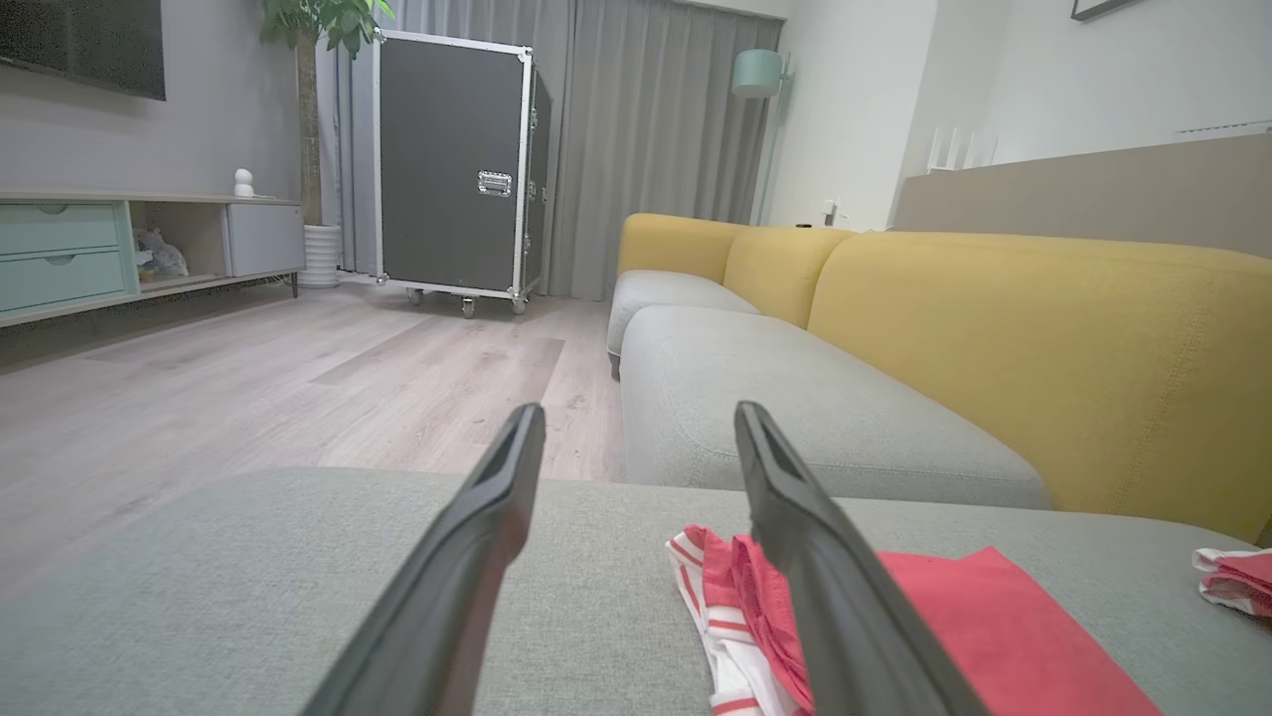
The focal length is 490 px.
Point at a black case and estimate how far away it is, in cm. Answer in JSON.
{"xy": [451, 158], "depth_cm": 230.3}
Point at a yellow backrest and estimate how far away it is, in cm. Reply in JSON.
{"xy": [1042, 348], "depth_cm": 75.5}
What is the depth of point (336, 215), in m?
3.19
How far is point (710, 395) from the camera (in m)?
0.76
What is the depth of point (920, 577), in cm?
25.9
